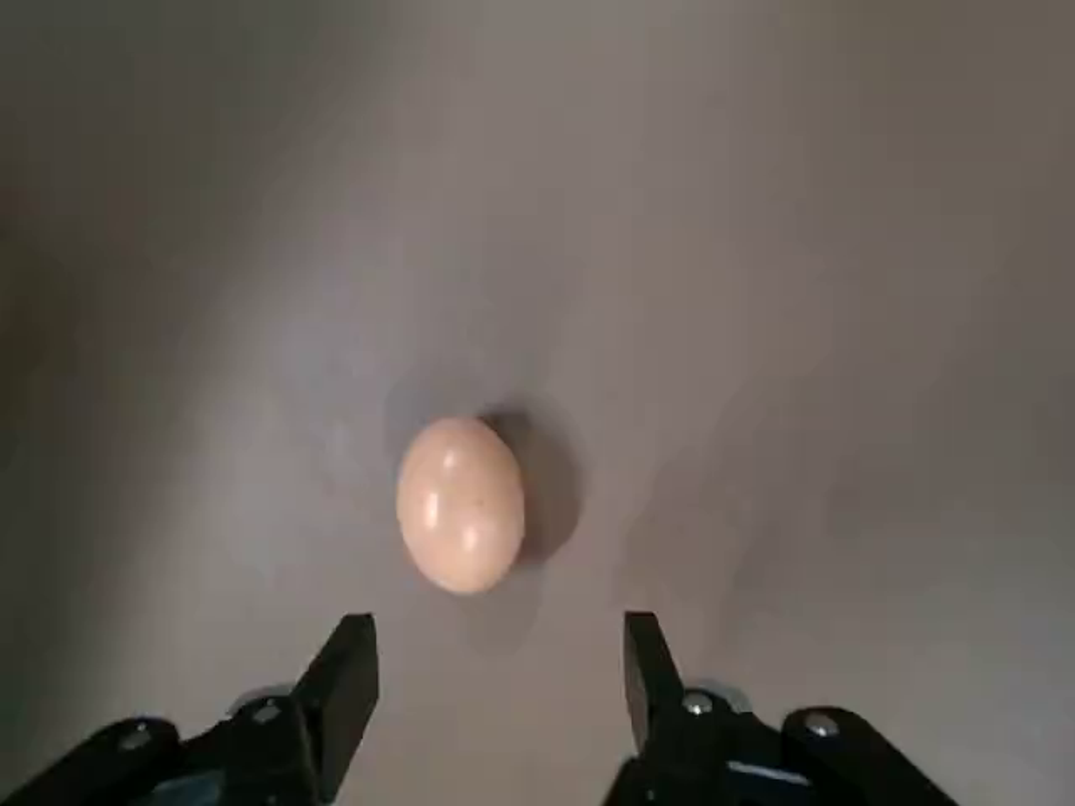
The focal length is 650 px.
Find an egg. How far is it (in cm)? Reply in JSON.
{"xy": [461, 477], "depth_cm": 20.8}
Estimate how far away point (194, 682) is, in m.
0.275
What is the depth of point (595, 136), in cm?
22.3
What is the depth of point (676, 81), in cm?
21.6
